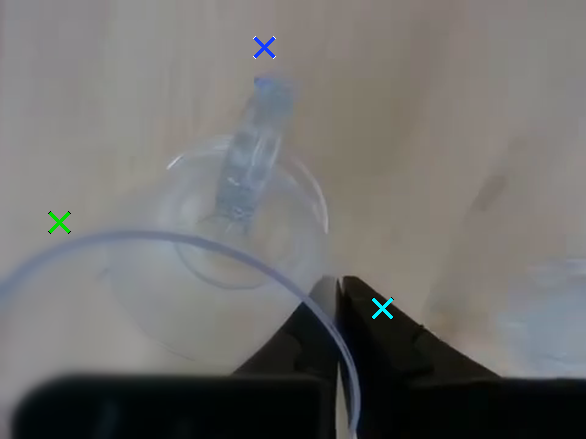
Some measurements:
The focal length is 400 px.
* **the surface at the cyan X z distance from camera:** 80 mm
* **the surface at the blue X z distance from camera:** 175 mm
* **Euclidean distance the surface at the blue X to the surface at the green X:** 139 mm
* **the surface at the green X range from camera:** 208 mm
